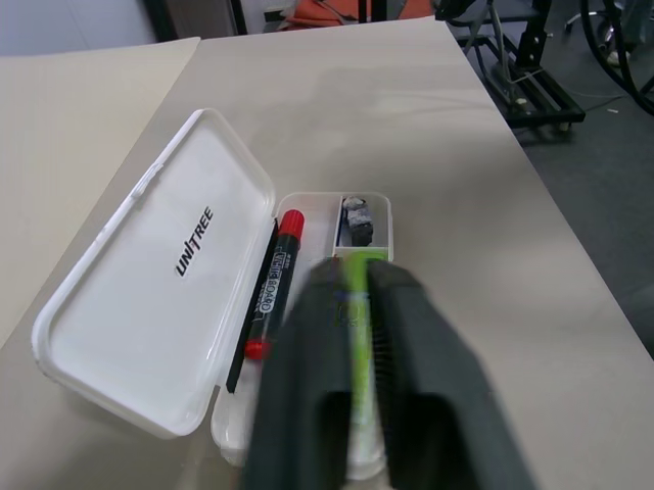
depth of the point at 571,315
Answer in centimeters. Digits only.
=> 22.0
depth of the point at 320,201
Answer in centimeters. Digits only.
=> 30.7
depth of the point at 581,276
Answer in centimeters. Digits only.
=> 24.2
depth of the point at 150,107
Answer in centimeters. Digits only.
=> 49.5
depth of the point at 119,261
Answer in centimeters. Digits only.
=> 15.5
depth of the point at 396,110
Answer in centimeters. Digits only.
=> 42.3
